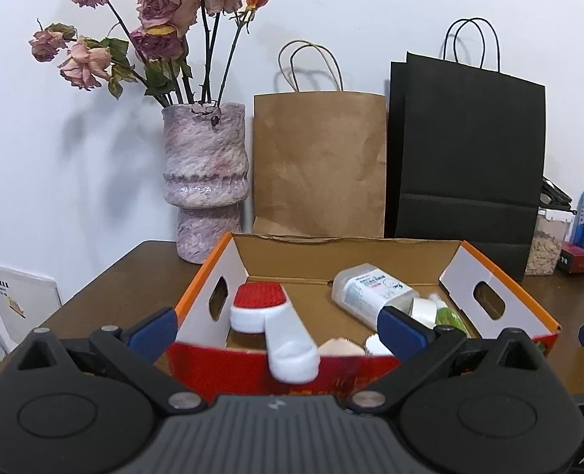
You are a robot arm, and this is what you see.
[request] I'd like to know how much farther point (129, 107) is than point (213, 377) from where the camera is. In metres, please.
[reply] Just about 0.301m.
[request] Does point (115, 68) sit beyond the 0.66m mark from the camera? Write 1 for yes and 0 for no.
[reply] 0
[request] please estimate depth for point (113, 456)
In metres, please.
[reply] The depth is 0.037m.
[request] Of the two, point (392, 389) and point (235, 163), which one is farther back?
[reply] That's point (235, 163).
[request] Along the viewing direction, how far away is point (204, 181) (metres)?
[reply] Somewhere near 0.409m.
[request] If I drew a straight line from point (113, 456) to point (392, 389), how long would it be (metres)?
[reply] Around 0.060m, point to point.
